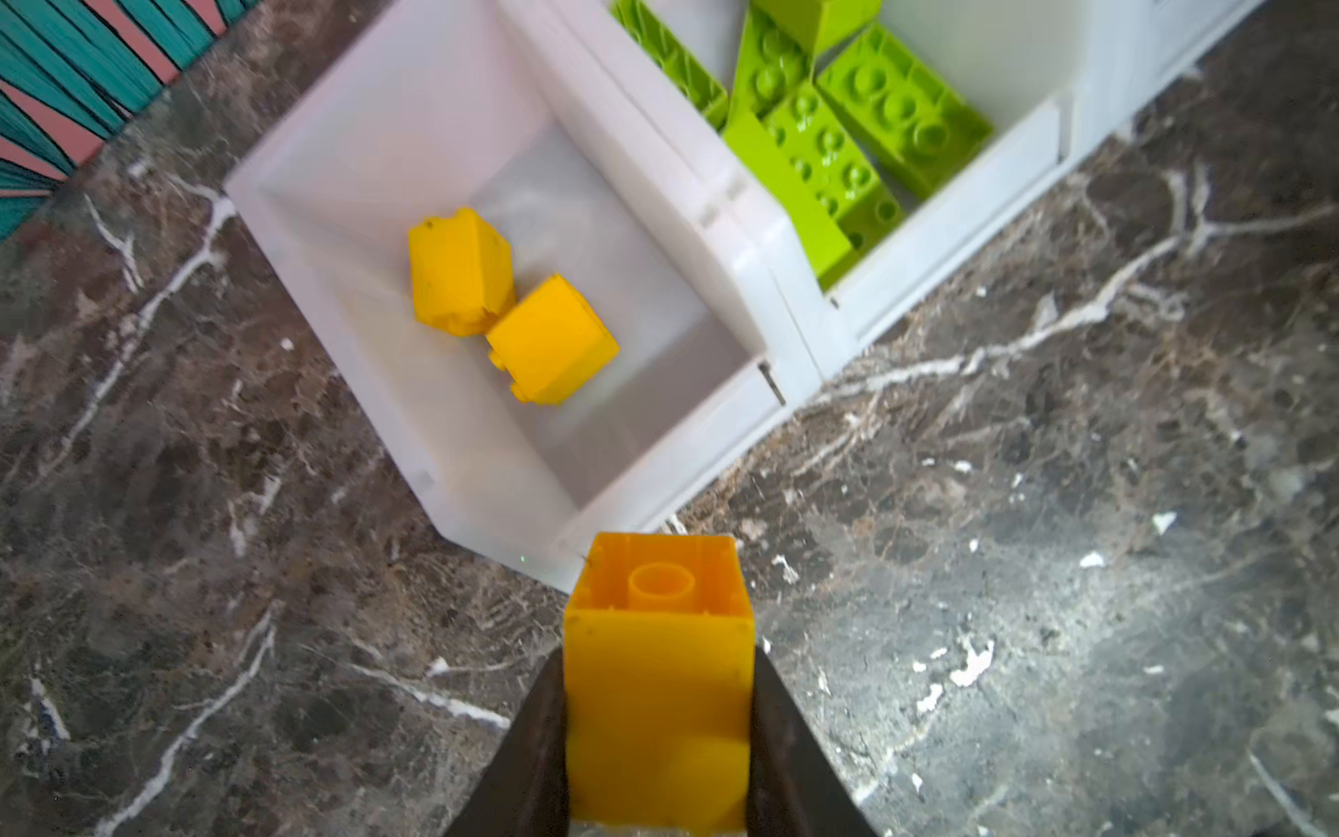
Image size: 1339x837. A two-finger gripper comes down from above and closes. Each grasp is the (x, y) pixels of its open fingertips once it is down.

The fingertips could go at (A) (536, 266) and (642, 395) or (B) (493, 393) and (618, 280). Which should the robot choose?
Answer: A

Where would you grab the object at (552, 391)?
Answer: [[531, 282], [614, 410]]

